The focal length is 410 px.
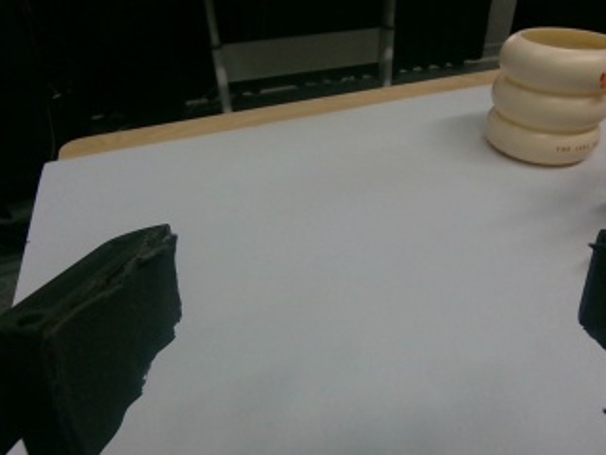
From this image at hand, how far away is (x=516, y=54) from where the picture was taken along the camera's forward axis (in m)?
0.325

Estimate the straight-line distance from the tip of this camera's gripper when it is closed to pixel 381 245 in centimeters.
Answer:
17.2

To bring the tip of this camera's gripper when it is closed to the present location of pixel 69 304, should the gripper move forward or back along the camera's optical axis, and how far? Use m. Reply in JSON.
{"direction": "back", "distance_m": 0.049}

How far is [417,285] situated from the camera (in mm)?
249

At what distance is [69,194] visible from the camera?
1.169 feet

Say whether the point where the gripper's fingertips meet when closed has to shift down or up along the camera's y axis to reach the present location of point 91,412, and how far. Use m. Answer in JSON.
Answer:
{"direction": "down", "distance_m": 0.021}

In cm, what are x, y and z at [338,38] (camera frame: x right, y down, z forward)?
(15.3, -81.0, 175.5)

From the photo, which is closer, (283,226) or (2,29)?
(283,226)

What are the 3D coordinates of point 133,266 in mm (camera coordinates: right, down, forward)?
(-30, 7, 76)

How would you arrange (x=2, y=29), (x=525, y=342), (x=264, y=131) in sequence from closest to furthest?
1. (x=525, y=342)
2. (x=264, y=131)
3. (x=2, y=29)

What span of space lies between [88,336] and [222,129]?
0.442 m

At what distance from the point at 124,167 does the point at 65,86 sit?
5.043 feet

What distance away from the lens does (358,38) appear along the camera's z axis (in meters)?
1.781

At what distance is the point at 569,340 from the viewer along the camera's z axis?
0.209 metres

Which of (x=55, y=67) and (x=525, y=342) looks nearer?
(x=525, y=342)

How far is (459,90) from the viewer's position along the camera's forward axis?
20.30 inches

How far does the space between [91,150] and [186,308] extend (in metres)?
0.298

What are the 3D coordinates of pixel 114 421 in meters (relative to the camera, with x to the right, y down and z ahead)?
(-0.031, 0.032, 0.071)

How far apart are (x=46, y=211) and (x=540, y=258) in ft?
1.204

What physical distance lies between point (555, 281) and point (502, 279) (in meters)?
0.033

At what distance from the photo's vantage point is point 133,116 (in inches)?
68.29

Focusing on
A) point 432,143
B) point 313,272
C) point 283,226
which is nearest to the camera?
point 313,272

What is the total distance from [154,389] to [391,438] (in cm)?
11.6

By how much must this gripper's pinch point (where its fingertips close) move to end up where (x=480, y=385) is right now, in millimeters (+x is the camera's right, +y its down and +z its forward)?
(67, 70, 81)

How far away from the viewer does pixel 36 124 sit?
1301 mm

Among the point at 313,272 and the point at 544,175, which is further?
the point at 544,175

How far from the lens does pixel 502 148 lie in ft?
1.205
